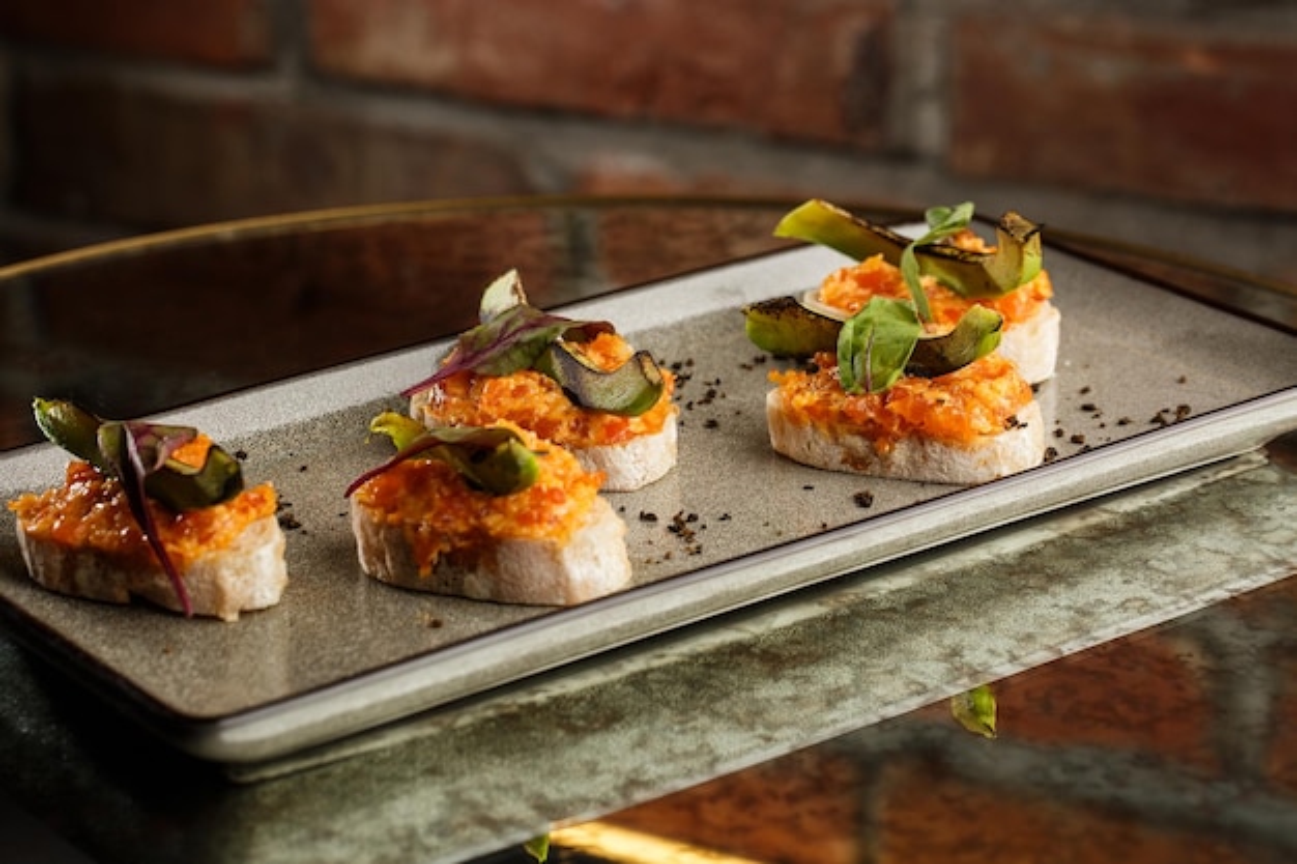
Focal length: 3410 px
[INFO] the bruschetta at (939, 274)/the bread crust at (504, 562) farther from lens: bruschetta
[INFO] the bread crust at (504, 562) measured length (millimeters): 60
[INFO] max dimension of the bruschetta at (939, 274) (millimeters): 78
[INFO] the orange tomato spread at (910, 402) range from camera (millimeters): 835
